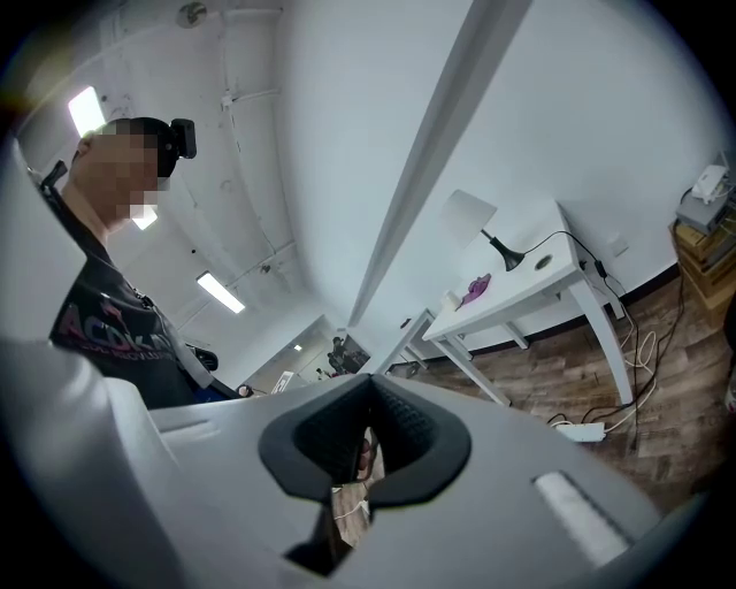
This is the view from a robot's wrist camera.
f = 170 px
> Judging from the image, how far is the surface at 271,216 from the surface at 415,305?
A) 7.6 ft
B) 16.8 ft
C) 5.1 ft
D) 11.3 ft
A)
> Camera distance of the surface at 482,361?
A) 2.2 ft
B) 4.7 ft
B)
> Between the surface at 271,216 and the surface at 320,221, which is further from where the shot was taken?
A) the surface at 271,216
B) the surface at 320,221
A)
